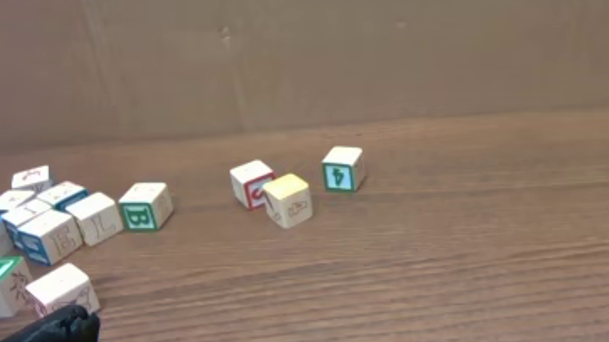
Is pixel (551, 151) at less than 40 inches from the camera?
[A] Yes
[B] No
-> A
Range to pixel (307, 240)?
[A] 17.5 inches
[B] 10.0 inches
-> A
From the camera, how far is pixel (118, 49)?
[A] 17.3 inches
[B] 24.8 inches
-> B
Please give distance of pixel (101, 252) from pixel (282, 257).
[A] 6.1 inches
[B] 3.1 inches
-> A
how far away is pixel (551, 151) from pixel (232, 106)
[A] 14.1 inches
[B] 9.9 inches
-> A
How long would a straight line from pixel (118, 49) to pixel (307, 240) be?
[A] 13.3 inches
[B] 2.8 inches
[C] 6.1 inches
[D] 1.3 inches
-> A
What's the depth to pixel (282, 257)?
[A] 17.1 inches
[B] 48.5 inches
[C] 28.8 inches
[D] 10.1 inches
-> A
